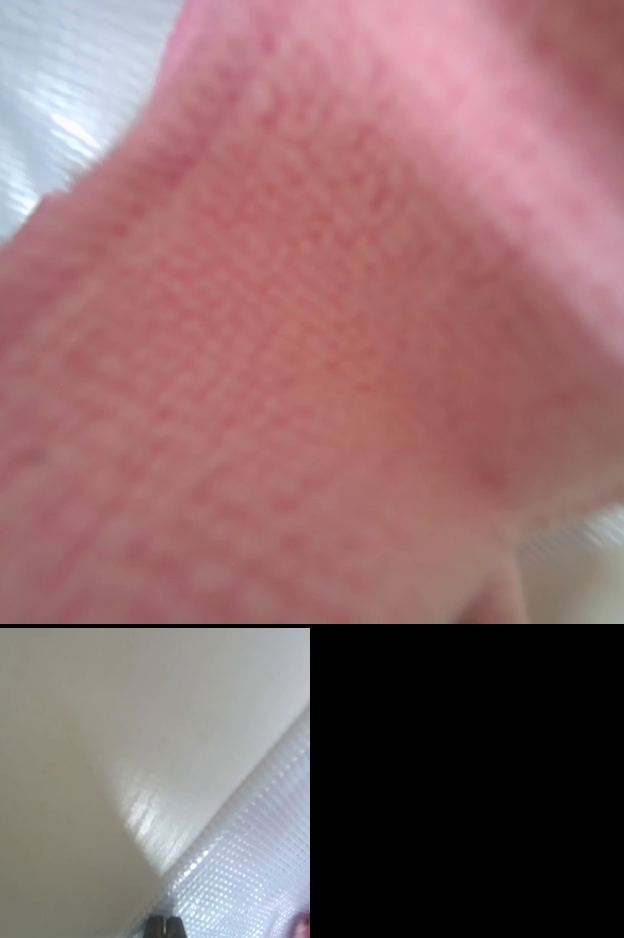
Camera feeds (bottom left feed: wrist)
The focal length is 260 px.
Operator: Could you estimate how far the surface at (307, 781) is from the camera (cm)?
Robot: 8.4 cm.
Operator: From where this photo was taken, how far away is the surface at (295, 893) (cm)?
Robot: 12.2 cm.
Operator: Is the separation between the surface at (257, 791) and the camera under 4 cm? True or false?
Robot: False.
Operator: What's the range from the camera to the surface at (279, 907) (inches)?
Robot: 4.8 in.
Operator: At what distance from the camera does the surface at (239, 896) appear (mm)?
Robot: 103 mm.
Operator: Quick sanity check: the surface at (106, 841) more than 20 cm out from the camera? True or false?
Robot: False.
